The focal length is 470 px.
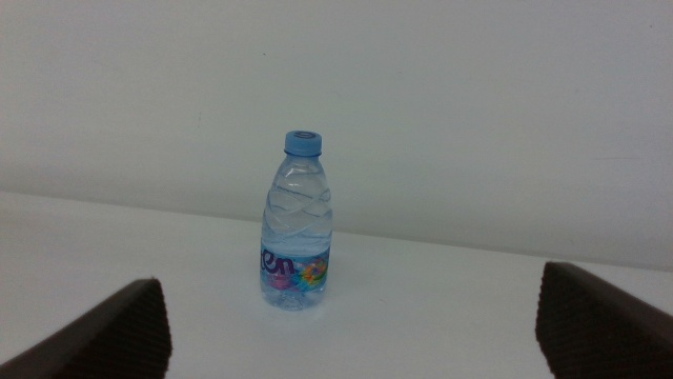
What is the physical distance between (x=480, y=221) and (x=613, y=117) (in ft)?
0.676

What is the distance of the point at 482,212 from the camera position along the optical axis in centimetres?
64.8

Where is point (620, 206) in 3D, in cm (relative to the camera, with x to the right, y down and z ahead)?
(38.7, 2.0, 63.3)

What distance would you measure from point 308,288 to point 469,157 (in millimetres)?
309

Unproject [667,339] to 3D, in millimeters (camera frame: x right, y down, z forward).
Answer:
(62, 27, 87)

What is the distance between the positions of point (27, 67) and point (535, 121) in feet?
2.142

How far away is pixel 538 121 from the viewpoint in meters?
0.598

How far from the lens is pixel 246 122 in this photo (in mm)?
623

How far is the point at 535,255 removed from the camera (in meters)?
0.666

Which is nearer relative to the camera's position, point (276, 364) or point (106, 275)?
point (276, 364)

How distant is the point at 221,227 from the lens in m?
0.591

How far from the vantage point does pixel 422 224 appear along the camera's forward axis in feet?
2.166

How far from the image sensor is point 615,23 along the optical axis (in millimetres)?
548

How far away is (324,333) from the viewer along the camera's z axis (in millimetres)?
423

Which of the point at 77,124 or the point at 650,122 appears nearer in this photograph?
the point at 650,122

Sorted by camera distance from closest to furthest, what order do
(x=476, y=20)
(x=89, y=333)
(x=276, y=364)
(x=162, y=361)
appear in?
(x=89, y=333) < (x=162, y=361) < (x=276, y=364) < (x=476, y=20)

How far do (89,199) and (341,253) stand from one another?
380 mm
